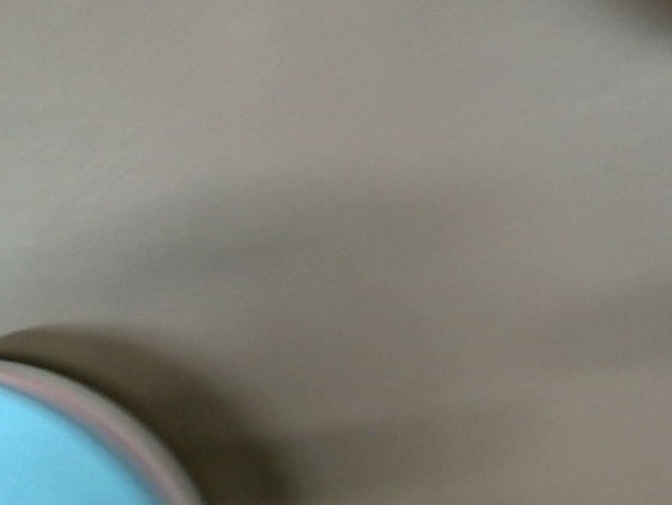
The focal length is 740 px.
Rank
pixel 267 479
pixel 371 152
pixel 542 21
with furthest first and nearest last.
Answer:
pixel 267 479 > pixel 371 152 > pixel 542 21

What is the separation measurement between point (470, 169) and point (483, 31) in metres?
0.050

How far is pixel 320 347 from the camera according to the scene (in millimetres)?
302

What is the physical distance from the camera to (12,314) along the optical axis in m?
0.329

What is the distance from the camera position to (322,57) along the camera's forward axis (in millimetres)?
284

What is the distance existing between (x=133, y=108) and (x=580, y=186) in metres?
0.178

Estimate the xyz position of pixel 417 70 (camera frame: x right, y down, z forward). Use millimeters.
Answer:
(31, -67, 277)

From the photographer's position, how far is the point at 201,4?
29.2 cm

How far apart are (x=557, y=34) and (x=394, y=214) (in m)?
0.088

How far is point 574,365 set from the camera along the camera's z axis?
11.05 inches

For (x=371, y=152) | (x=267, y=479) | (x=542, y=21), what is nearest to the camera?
(x=542, y=21)

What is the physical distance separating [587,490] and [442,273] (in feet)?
0.355

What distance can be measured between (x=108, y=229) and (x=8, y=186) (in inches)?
1.85

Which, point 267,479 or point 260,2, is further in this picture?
point 267,479

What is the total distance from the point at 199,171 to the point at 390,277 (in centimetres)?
8.8

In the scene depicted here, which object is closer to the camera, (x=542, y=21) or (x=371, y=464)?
(x=542, y=21)

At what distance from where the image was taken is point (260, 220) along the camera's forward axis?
0.983 ft

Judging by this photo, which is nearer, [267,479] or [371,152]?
[371,152]

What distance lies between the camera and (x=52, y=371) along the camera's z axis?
328mm

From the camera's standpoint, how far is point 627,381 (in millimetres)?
277

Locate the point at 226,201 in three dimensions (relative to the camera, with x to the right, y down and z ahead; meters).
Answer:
(-0.044, -0.020, 0.301)

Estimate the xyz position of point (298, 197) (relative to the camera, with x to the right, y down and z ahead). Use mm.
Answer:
(-14, -21, 295)

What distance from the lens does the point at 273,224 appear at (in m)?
0.299
